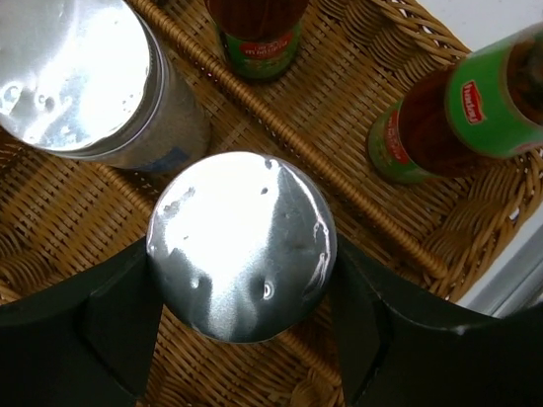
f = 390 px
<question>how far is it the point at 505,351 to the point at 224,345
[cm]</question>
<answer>25.5 centimeters.</answer>
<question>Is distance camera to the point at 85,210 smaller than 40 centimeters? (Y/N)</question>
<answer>Y.</answer>
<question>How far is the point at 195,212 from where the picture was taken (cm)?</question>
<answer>11.2 centimeters.</answer>
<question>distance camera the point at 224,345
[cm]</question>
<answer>27.8 centimeters.</answer>
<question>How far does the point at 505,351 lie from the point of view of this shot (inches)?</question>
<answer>1.8 inches.</answer>
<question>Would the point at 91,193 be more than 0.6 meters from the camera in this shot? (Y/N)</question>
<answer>N.</answer>
